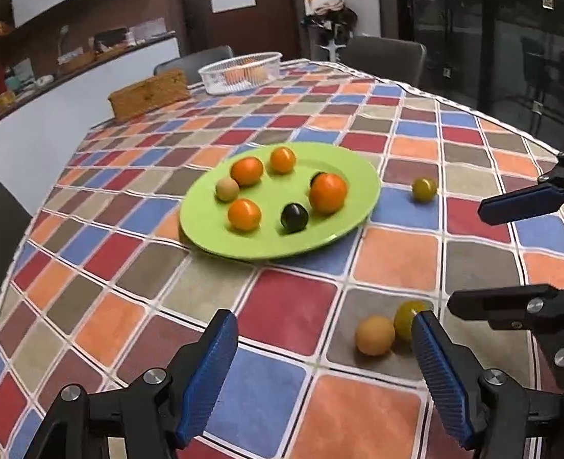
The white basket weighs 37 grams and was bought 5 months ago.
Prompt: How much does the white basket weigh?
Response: 37 grams

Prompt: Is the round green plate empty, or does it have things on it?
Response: The green plate has several round fruit-like items on it.

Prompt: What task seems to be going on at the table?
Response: Robot grippers seem to be picking up or sorting small round fruit-like items around a green plate.

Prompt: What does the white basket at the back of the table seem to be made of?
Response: The white basket seems to be made of plastic.

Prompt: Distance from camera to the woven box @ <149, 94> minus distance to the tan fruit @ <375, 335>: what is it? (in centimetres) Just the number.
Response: 67.3

